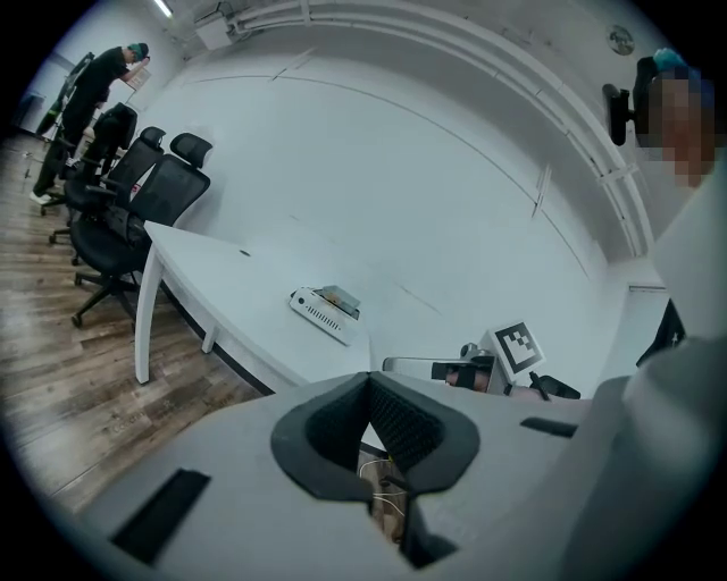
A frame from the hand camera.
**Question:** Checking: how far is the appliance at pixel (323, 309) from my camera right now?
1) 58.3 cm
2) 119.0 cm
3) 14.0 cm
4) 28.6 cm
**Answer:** 1) 58.3 cm

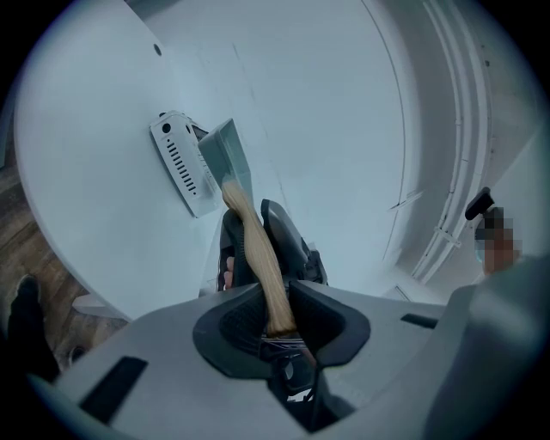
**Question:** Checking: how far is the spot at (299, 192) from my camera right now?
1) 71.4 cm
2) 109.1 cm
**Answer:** 1) 71.4 cm

